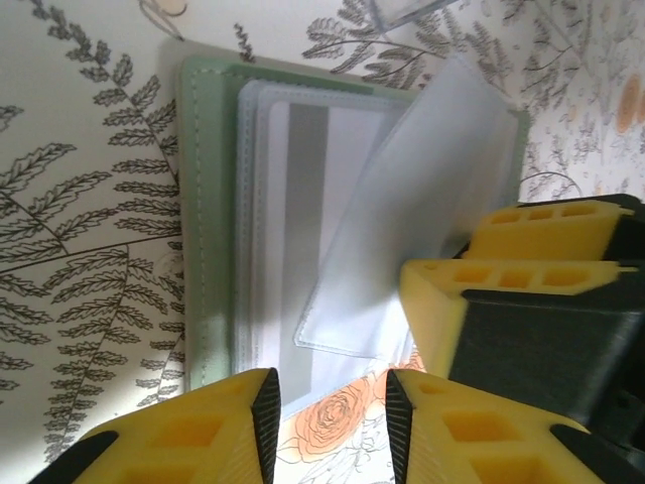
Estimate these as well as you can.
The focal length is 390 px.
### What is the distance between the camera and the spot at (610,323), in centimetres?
8.1

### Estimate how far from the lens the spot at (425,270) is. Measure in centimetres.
12.5

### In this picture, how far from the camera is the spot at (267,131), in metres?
0.093

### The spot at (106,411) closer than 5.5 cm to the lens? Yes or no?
no

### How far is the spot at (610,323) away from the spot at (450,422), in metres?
0.041

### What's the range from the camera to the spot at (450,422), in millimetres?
70

